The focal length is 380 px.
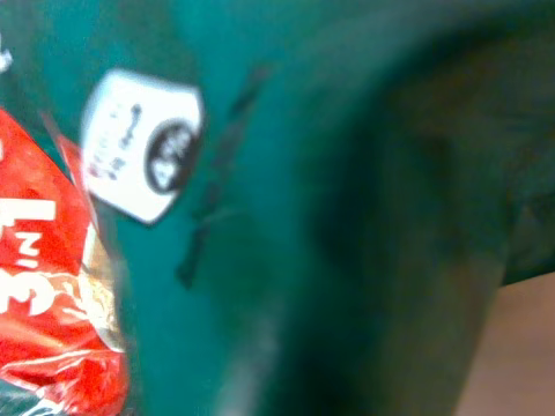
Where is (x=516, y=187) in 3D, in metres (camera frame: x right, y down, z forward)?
(0.082, -0.007, 0.126)

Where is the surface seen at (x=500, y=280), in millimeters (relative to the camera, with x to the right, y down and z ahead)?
(78, 25, 129)

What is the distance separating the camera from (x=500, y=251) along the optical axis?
0.422 ft

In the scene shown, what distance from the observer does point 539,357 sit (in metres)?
0.128

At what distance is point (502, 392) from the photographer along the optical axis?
13.2 centimetres

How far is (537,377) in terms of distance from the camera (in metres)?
0.129

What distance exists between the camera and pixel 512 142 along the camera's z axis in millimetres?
125

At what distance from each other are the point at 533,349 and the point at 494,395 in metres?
0.022

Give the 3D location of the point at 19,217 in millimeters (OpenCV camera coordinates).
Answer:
(-118, 4, 172)

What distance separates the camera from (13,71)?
171 mm

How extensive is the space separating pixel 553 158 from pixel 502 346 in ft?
0.219

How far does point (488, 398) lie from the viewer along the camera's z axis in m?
0.134

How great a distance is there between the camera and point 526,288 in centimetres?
12.7

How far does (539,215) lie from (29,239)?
0.208 metres

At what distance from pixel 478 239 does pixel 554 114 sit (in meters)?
0.047

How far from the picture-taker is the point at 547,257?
125 millimetres
